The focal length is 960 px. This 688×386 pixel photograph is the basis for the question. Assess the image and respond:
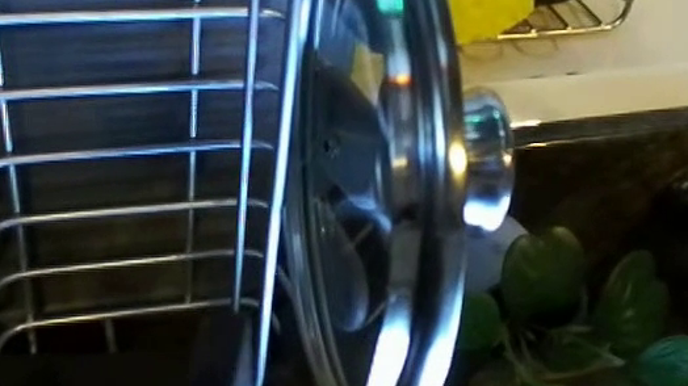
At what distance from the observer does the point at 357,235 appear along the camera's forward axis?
0.309m

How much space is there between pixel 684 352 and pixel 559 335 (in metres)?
0.065

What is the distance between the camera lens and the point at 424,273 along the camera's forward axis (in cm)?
22.0

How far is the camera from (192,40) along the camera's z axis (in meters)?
0.368

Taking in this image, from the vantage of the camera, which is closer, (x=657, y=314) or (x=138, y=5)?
(x=138, y=5)

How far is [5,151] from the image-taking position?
1.234 ft

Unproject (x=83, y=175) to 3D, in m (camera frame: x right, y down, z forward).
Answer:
(-0.108, -0.007, 0.396)

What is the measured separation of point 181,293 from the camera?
45.5 cm

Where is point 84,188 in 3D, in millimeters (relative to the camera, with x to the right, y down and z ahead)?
(-109, -2, 401)

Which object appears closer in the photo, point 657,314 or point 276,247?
point 276,247

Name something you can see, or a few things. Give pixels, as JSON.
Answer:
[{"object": "lid", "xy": [381, 164]}]

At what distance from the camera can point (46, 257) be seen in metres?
0.418

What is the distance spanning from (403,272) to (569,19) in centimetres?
40.1

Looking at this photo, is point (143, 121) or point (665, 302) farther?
point (665, 302)

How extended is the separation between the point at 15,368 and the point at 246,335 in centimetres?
28.4

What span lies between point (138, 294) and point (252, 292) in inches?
2.15

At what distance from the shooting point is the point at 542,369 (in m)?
0.492

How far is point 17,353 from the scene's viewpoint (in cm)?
40.6
